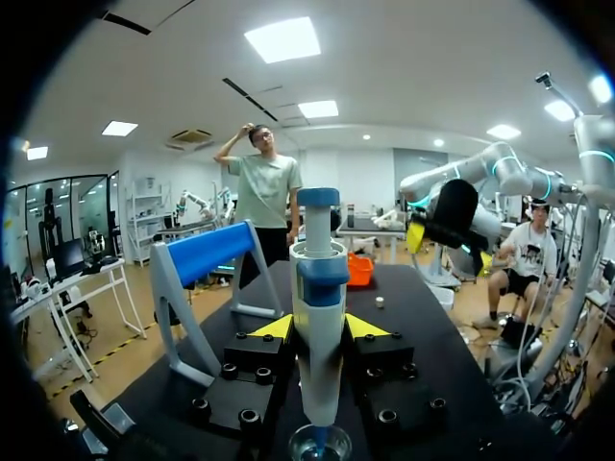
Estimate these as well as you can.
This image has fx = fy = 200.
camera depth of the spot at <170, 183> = 13.1 feet.
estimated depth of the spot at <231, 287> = 8.0 feet.
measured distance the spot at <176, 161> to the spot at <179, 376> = 18.4 feet.
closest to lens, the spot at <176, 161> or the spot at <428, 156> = The spot at <176, 161>.
